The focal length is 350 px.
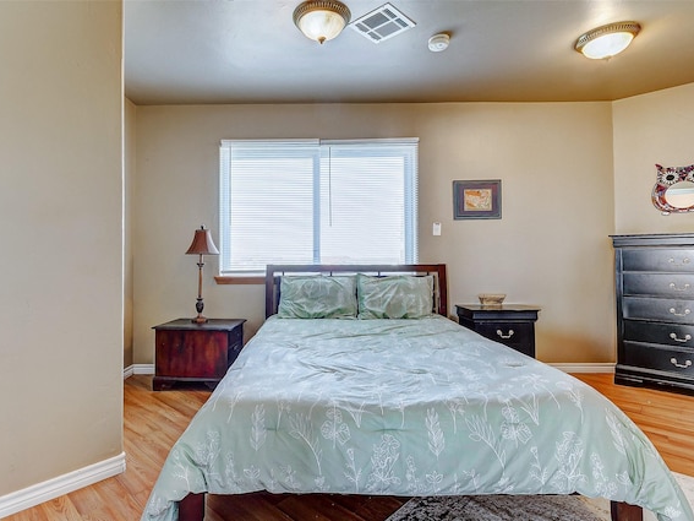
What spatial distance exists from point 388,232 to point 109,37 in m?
2.39

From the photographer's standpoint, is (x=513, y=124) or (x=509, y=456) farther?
(x=513, y=124)

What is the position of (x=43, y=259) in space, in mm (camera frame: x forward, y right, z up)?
(1674, -1408, 6)

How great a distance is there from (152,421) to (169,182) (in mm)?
2140

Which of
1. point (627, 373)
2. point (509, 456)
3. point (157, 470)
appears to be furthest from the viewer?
point (627, 373)

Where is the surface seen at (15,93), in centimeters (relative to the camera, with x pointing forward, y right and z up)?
(161, -148, 74)

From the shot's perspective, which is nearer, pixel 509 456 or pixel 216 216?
pixel 509 456

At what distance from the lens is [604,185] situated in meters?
3.27

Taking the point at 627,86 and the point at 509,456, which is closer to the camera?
the point at 509,456

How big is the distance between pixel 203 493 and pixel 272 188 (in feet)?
8.79

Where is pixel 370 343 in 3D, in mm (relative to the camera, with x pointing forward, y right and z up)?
(2064, 143, -497)

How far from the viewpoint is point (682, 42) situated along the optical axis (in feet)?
7.60

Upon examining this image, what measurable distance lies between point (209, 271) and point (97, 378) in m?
1.68

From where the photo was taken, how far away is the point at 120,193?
6.22ft

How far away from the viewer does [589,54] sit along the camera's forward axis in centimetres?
234

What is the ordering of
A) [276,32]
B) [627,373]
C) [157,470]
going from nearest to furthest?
1. [157,470]
2. [276,32]
3. [627,373]

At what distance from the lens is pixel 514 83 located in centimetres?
295

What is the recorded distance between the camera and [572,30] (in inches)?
87.1

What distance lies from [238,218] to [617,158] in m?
3.72

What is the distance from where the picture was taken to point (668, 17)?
81.2 inches

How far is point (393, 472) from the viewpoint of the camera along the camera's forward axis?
114 cm

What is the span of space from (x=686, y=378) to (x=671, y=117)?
2.26m

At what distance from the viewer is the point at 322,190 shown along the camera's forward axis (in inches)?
132
